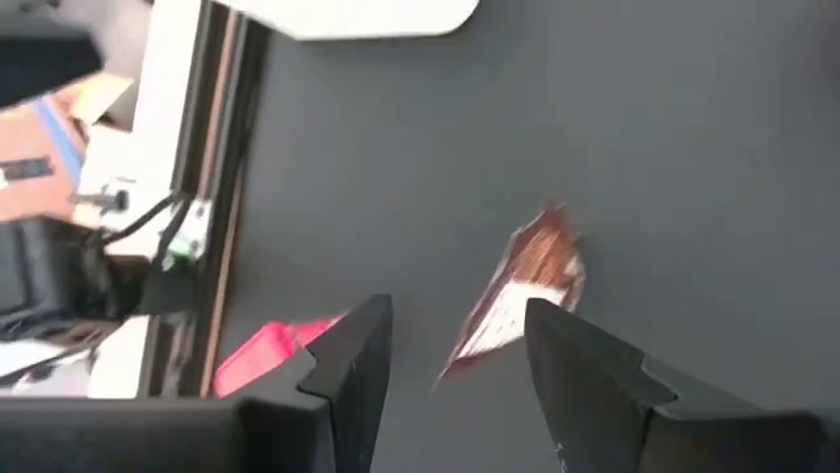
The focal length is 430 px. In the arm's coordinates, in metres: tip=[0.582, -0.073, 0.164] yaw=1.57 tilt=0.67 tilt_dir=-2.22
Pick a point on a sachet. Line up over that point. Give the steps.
Sachet: at (517, 284)
Spot straight below the gripper: (590, 277)
Gap right in the picture ≈ -0.004 m
Gap up in the picture ≈ 0.003 m
Picture right, in the arm's axes = (cos(yaw), sin(yaw)) = (cos(1.57), sin(1.57)) = (0.001, 1.000)
Picture up, in the arm's axes = (-sin(yaw), cos(yaw)) = (-1.000, 0.001)
Move = gap right × picture right + gap up × picture up = -0.004 × (0.001, 1.000) + 0.003 × (-1.000, 0.001) = (-0.003, -0.004) m
Target = tip + move = (0.582, -0.073) + (-0.003, -0.004) = (0.579, -0.077) m
Length of the move = √((-0.003)² + (-0.004)²) = 0.005 m
Lined up already (within 0.02 m)? 0.005 < 0.02, so yes
